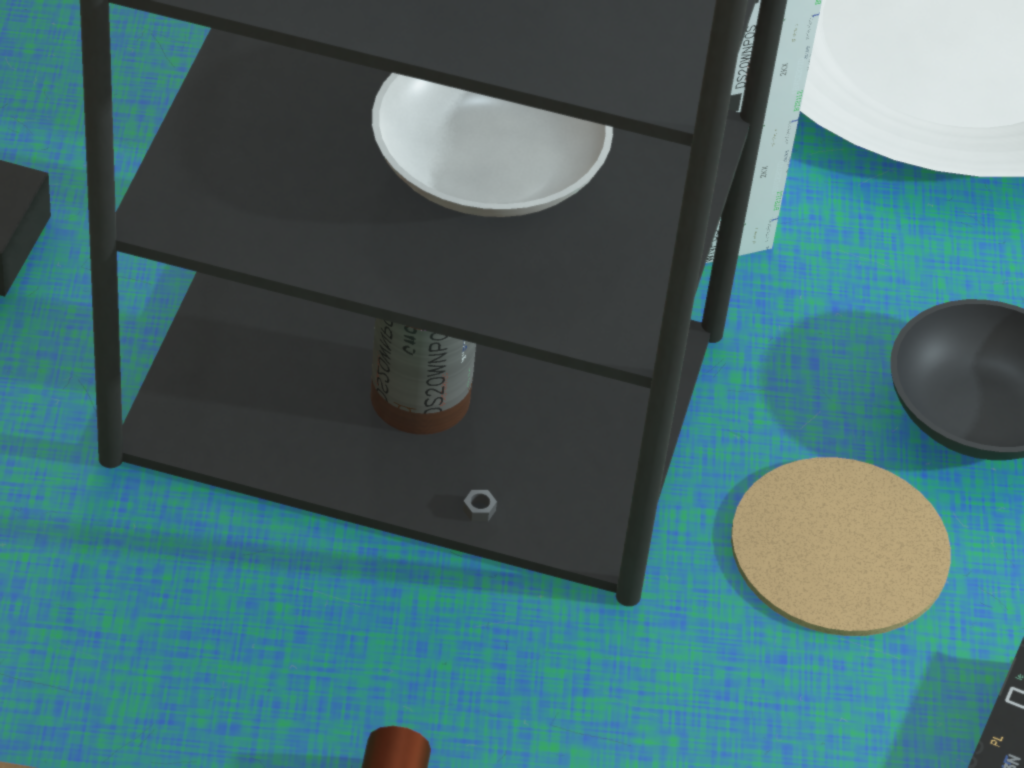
Prompt: Say the depth of the point at (139, 254). I need it in meters. Format: JSON
Response: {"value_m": 1.27}

Prompt: Say the depth of the point at (491, 59). I need it in meters. Format: JSON
Response: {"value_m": 1.15}

Prompt: Say the depth of the point at (739, 523). I need it in meters. Format: JSON
Response: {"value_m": 1.37}

